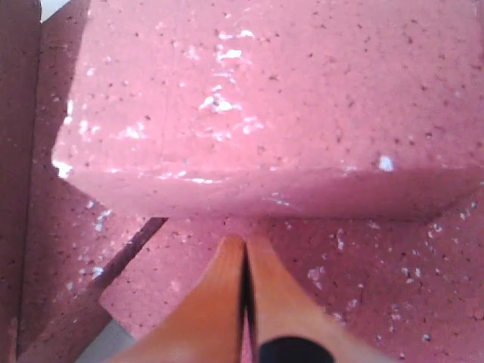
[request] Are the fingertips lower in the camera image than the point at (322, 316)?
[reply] no
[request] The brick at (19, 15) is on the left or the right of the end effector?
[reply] left
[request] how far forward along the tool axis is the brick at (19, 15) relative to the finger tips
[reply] 8.8 cm
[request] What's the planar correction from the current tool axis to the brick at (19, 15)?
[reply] 10.5 cm to the left / 7.5 cm up
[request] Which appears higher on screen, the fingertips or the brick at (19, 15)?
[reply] the brick at (19, 15)
